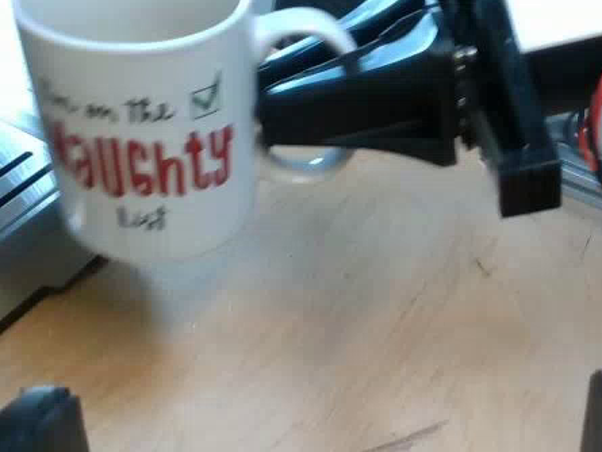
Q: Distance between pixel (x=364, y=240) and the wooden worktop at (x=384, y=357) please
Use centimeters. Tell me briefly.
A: The direct distance between pixel (x=364, y=240) and the wooden worktop at (x=384, y=357) works out to 9.9 centimeters.
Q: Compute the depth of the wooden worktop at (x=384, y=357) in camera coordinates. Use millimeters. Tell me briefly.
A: The camera sees the wooden worktop at (x=384, y=357) at a depth of 462 millimeters.
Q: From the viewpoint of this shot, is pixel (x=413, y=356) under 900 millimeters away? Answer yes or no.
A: yes
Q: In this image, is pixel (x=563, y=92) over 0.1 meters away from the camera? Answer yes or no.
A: yes
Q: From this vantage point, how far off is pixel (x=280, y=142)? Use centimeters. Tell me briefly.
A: In this image, the depth of pixel (x=280, y=142) is roughly 31.0 centimeters.
